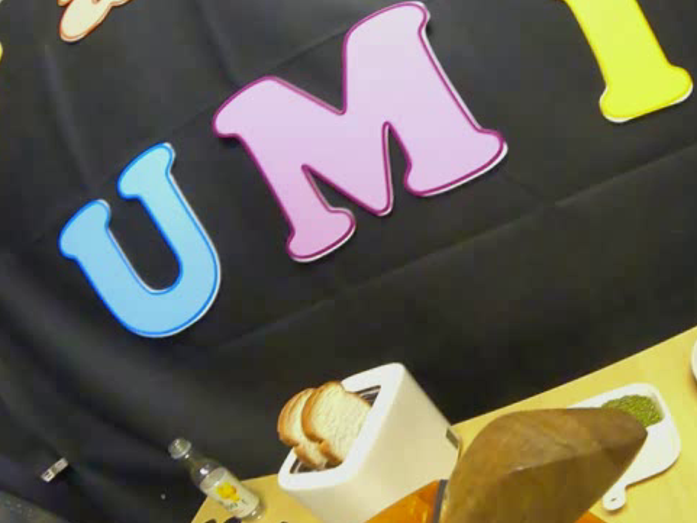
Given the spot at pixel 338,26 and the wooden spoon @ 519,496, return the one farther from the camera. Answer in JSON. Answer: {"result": "spot at pixel 338,26"}
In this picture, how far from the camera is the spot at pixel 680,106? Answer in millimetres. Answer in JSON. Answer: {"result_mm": 527}
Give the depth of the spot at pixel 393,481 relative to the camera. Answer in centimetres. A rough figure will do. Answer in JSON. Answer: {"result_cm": 42}
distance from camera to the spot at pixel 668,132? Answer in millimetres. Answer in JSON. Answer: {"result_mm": 542}
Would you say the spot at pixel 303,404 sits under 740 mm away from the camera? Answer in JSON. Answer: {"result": true}
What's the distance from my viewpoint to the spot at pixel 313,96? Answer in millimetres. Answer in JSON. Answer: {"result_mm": 647}
